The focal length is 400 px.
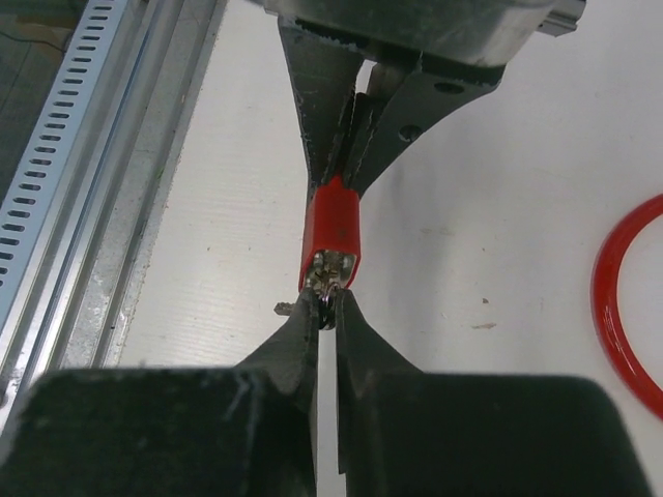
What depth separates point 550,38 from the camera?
318mm

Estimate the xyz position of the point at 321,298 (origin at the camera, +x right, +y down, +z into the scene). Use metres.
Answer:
(-0.004, 0.016, 0.134)

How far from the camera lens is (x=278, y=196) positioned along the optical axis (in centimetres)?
29.2

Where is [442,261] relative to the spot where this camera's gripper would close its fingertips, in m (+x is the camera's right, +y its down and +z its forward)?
(0.076, -0.011, 0.123)

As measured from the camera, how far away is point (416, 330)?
26.0 cm

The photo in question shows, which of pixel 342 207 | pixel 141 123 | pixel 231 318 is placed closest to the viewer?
pixel 342 207

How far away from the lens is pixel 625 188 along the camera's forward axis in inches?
11.00

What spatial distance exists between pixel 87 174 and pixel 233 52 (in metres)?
0.152

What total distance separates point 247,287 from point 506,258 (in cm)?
17.6

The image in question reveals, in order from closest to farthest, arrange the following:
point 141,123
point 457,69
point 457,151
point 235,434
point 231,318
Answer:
point 235,434 → point 457,69 → point 231,318 → point 457,151 → point 141,123

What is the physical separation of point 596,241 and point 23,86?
0.485m

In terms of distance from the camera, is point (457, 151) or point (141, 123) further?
point (141, 123)

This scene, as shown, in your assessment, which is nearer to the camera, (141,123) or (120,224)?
(120,224)

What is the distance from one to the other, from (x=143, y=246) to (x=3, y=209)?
0.389ft

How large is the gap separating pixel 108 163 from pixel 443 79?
29.4 centimetres

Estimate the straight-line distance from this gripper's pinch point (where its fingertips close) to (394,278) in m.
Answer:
0.128

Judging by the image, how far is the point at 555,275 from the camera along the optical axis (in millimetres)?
265

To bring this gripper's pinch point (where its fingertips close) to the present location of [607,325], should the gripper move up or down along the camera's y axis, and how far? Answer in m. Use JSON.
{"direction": "down", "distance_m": 0.028}

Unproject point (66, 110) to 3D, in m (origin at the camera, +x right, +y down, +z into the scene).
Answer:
(-0.217, -0.115, 0.325)

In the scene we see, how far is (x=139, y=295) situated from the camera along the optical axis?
27.7 cm

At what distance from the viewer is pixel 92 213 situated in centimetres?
29.8

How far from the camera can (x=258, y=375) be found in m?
0.036

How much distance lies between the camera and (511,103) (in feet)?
0.995

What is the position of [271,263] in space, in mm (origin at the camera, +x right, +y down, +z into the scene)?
(-42, 8, 278)

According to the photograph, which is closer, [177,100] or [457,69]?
[457,69]

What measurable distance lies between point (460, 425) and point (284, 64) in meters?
0.340

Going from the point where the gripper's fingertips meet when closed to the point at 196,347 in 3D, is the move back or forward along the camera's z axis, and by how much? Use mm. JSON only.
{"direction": "forward", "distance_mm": 115}
